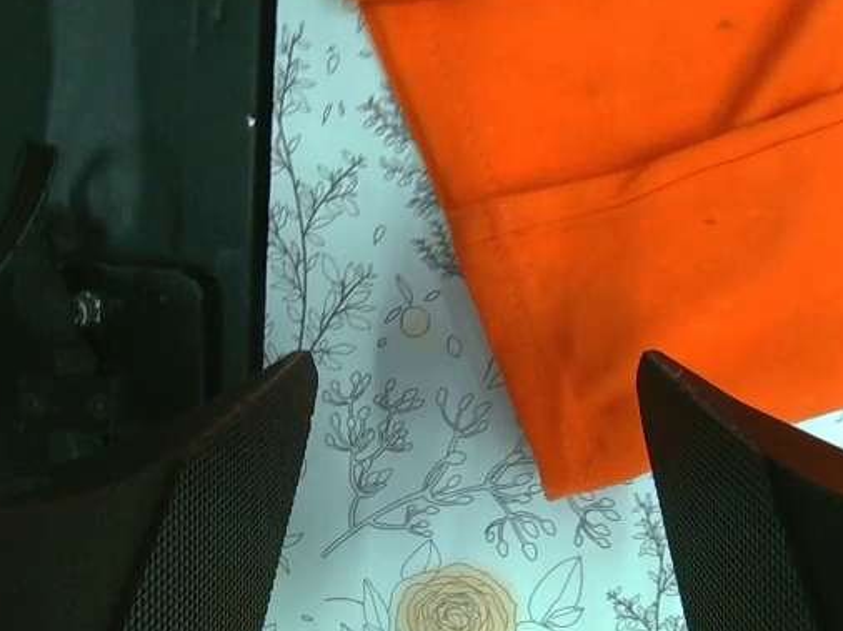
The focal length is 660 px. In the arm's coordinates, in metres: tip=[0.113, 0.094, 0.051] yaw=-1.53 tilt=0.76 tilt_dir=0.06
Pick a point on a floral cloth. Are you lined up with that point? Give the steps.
Floral cloth: pixel (430, 560)
Where the gripper would land, going straight down: (478, 331)
Offset right in the image ≈ -0.015 m
Offset up in the image ≈ -0.073 m
Image right, in the arm's axes = (cos(yaw), sin(yaw)) = (cos(-1.53), sin(-1.53)) = (0.041, -0.999)
Image up, in the arm's axes = (-sin(yaw), cos(yaw)) = (0.999, 0.041)
Move = offset right × image right + offset up × image up = -0.015 × (0.041, -0.999) + (-0.073) × (0.999, 0.041) = (-0.074, 0.012) m
New position = tip + move = (0.113, 0.094) + (-0.074, 0.012) = (0.039, 0.106) m
Length of the move = √((-0.074)² + 0.012²) = 0.075 m
Lined up (within 0.02 m)? 0.075 ≥ 0.02, so no
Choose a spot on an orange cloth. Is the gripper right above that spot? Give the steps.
Orange cloth: pixel (707, 102)
Where the gripper would land, going straight down: (478, 331)
Offset right in the image ≈ 0.064 m
Offset up in the image ≈ 0.064 m
Image right, in the arm's axes = (cos(yaw), sin(yaw)) = (cos(-1.53), sin(-1.53)) = (0.041, -0.999)
Image up, in the arm's axes = (-sin(yaw), cos(yaw)) = (0.999, 0.041)
Move = offset right × image right + offset up × image up = 0.064 × (0.041, -0.999) + 0.064 × (0.999, 0.041) = (0.067, -0.061) m
New position = tip + move = (0.113, 0.094) + (0.067, -0.061) = (0.180, 0.033) m
Length of the move = √(0.067² + (-0.061)²) = 0.091 m
Lined up (within 0.02 m)? 0.091 ≥ 0.02, so no
